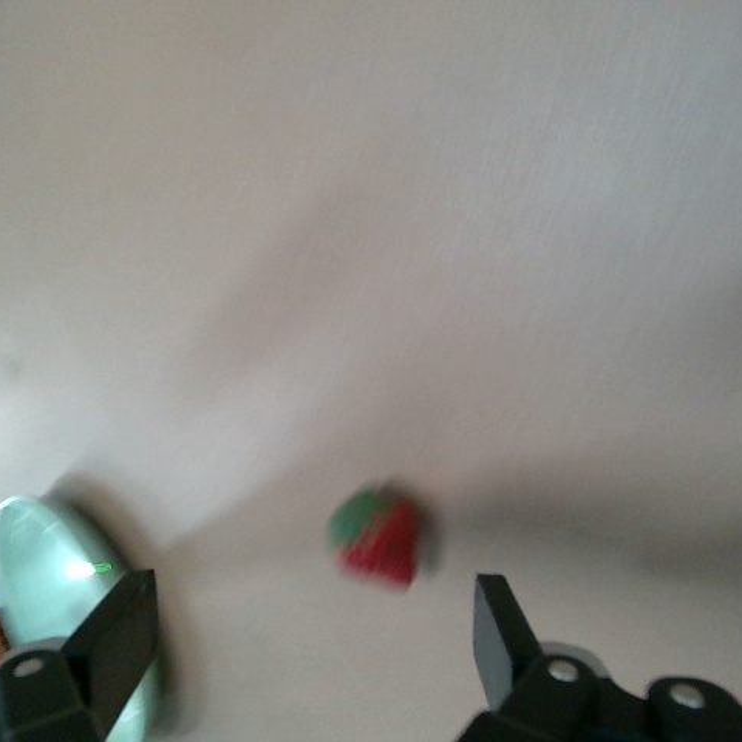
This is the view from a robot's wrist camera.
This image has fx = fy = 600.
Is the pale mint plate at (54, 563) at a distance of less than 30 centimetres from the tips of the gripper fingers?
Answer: Nope
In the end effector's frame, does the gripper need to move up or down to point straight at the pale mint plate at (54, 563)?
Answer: Down
